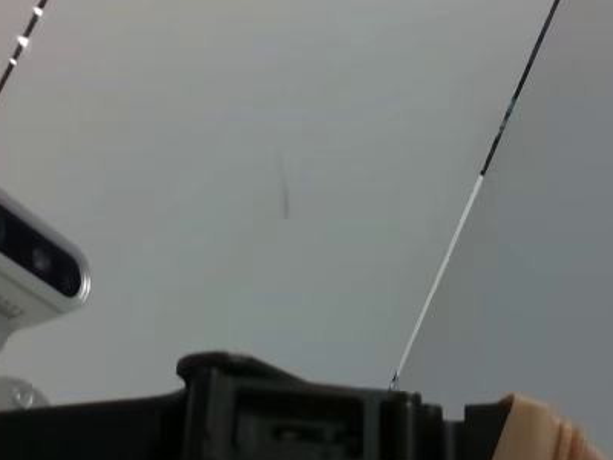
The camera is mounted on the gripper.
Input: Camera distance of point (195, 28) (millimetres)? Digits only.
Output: 770
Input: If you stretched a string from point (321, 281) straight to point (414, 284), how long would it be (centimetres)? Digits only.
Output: 8.5
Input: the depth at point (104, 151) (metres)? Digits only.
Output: 0.755
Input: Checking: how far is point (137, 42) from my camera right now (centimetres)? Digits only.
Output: 76.1
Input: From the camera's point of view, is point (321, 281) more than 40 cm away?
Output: yep
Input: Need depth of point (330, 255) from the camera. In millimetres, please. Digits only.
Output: 800
